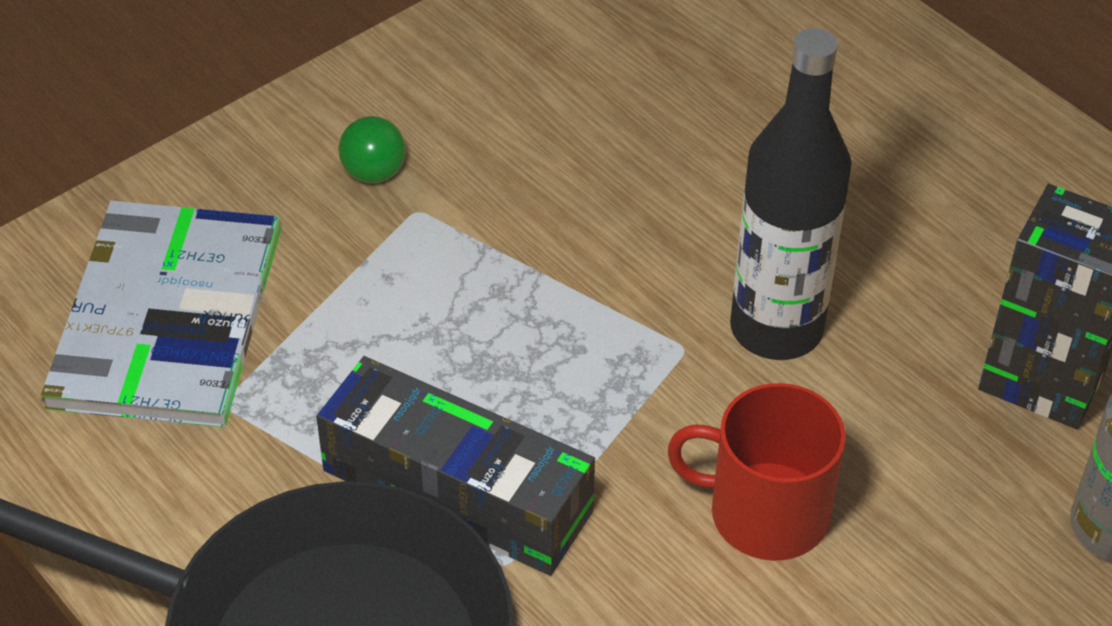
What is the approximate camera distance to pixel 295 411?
159.8 cm

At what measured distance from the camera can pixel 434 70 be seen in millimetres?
1853

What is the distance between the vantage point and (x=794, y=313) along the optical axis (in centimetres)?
159.3

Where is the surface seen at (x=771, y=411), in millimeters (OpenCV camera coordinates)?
(158, 72, 1515)

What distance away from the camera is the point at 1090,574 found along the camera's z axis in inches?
59.29

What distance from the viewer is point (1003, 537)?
5.009 ft

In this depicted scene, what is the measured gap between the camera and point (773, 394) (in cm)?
150.0

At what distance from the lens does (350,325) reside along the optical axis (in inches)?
65.18

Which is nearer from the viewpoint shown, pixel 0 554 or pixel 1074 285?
pixel 1074 285

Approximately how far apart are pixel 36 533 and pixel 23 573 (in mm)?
926

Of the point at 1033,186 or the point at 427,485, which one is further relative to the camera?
the point at 1033,186

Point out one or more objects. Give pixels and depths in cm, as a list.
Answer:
- box (459, 461): 148.1 cm
- bottle (792, 213): 150.9 cm

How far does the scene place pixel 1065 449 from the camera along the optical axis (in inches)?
62.23

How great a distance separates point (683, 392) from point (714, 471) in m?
0.079

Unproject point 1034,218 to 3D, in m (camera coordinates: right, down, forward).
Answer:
(0.348, -0.069, 1.499)

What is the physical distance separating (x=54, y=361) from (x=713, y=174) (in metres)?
0.573

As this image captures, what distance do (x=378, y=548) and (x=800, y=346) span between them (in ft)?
1.223

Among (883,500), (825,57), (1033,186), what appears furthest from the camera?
(1033,186)
